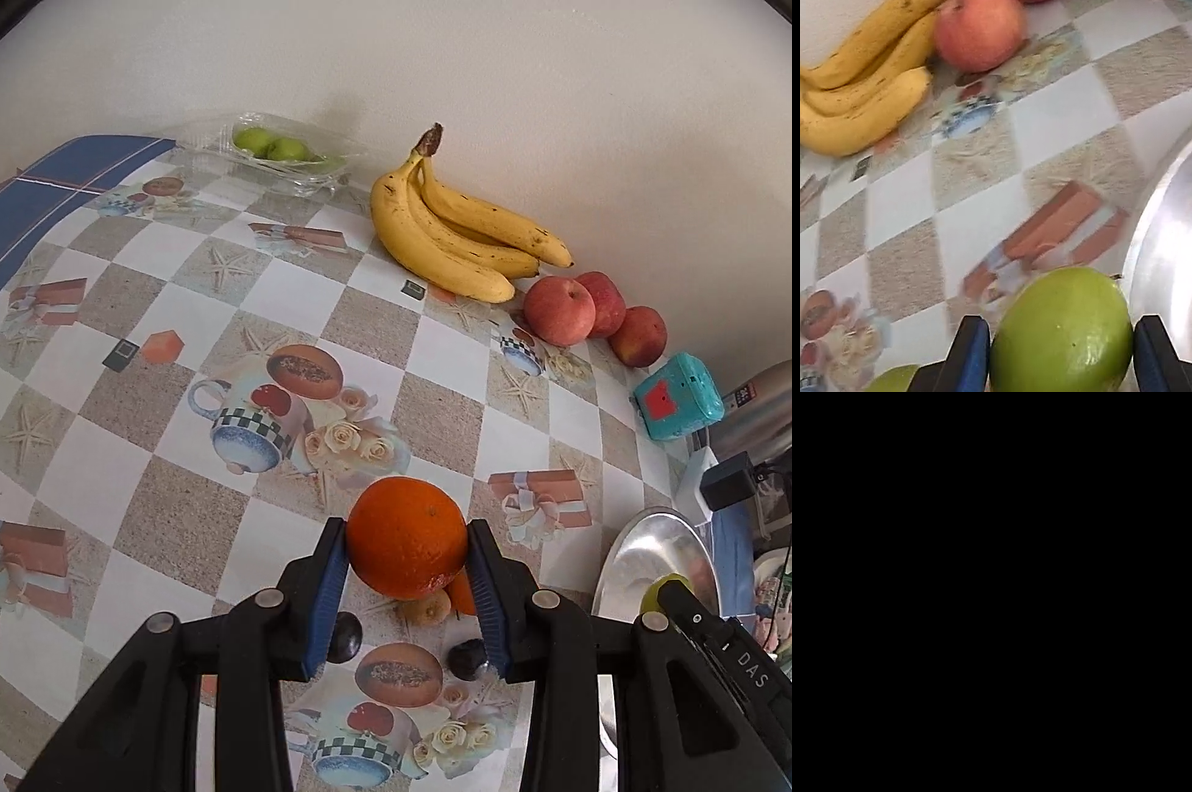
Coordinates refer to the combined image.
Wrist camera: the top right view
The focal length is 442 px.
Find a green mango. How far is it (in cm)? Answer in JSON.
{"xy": [1059, 354], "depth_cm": 10.9}
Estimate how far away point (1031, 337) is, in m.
0.112
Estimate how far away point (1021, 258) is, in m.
0.240
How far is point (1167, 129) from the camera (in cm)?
23.4
